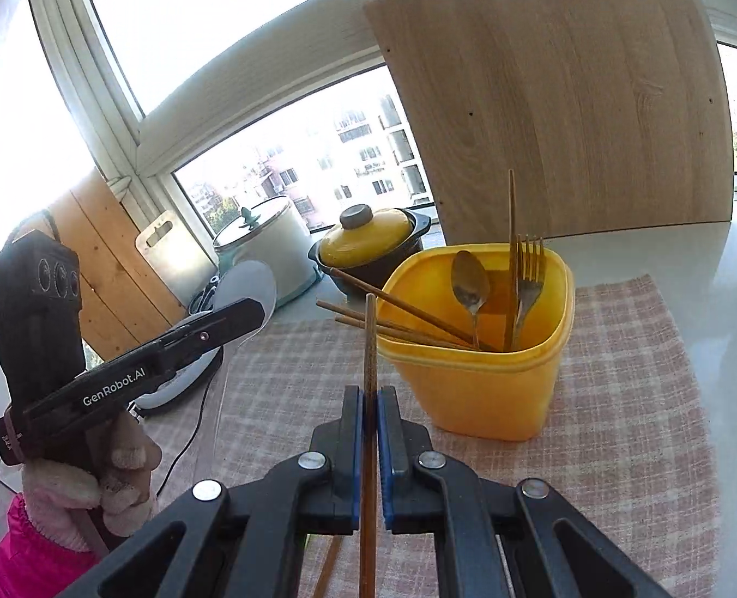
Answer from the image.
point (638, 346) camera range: 26.8 centimeters
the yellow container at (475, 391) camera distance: 21.6 centimeters
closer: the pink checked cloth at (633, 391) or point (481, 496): point (481, 496)
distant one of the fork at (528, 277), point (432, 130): point (432, 130)
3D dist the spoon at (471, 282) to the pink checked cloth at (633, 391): 20.0 centimeters
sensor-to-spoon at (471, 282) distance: 27.8 centimeters
